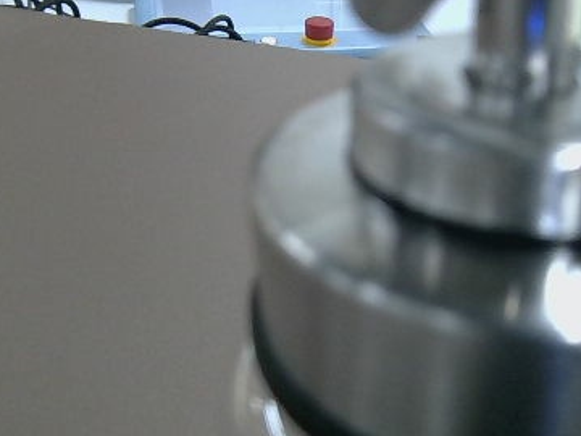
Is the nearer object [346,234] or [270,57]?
[346,234]

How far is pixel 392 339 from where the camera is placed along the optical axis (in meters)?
0.242

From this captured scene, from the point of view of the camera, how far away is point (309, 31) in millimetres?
740

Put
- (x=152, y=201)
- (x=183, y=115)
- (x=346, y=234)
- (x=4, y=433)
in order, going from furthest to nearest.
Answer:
(x=183, y=115), (x=152, y=201), (x=346, y=234), (x=4, y=433)

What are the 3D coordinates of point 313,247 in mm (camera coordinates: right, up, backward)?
(9, -11, -277)

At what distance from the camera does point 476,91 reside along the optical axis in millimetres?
318

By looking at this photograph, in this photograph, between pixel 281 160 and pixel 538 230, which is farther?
pixel 281 160

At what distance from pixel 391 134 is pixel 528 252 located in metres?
0.074

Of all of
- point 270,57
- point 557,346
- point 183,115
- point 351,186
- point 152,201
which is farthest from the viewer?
point 270,57

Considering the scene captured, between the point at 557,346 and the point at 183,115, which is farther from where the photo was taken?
the point at 183,115

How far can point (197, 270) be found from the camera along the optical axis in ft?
1.080

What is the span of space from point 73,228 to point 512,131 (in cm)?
20.0

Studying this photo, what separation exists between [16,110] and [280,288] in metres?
0.241

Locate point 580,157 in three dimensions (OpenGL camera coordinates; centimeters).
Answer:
(11.6, 2.5, -29.1)

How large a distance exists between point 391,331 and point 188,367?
83 mm

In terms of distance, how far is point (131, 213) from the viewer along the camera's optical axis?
36.4 centimetres

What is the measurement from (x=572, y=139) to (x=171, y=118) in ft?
0.780

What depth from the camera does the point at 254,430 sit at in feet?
0.843

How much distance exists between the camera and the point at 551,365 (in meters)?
0.232

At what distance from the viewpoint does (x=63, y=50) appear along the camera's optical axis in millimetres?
521

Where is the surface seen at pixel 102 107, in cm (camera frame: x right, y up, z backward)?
(-10.8, 6.4, -45.6)

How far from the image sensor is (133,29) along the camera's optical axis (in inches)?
22.04

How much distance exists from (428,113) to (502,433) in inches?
5.34
